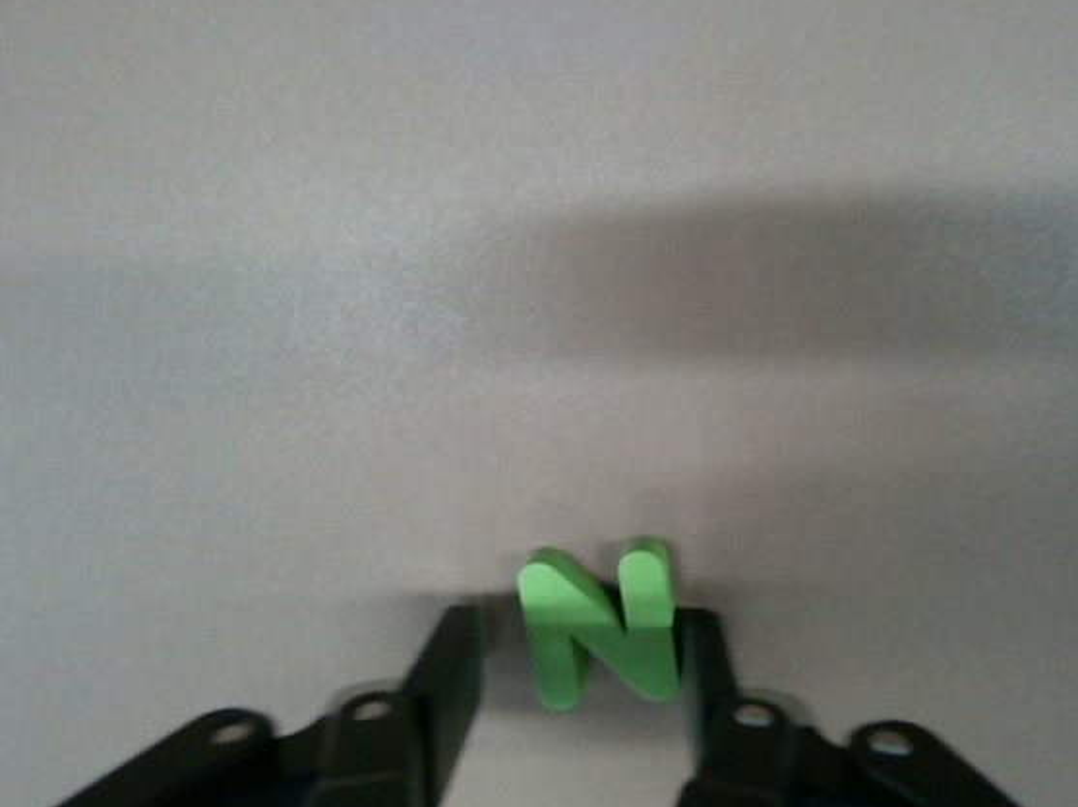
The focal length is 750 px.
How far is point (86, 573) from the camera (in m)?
0.166
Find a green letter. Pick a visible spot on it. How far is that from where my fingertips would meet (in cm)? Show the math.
Where the fingertips would meet: pixel (578, 671), depth ~ 16.4 cm
Green letter: pixel (569, 612), depth ~ 14.9 cm
Ahead = object depth - fingertip depth = 14.9 - 16.4 = -1.5 cm
Right of the fingertips ~ -0.1 cm
Down from the fingertips ~ -1.8 cm
Total distance = sqrt(ahead**2 + right**2 + down**2) = sqrt((-1.5)**2 + (-0.1)**2 + (-1.8)**2) = 2.3 cm
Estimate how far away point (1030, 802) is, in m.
0.153
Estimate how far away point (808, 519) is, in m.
0.149
